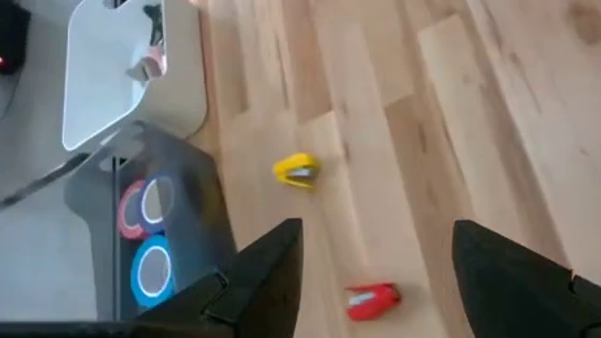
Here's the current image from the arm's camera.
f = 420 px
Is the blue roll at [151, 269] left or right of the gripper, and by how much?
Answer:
Left by 17.5 centimetres
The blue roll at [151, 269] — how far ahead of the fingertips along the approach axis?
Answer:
21.5 centimetres
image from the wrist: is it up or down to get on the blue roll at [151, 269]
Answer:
Down
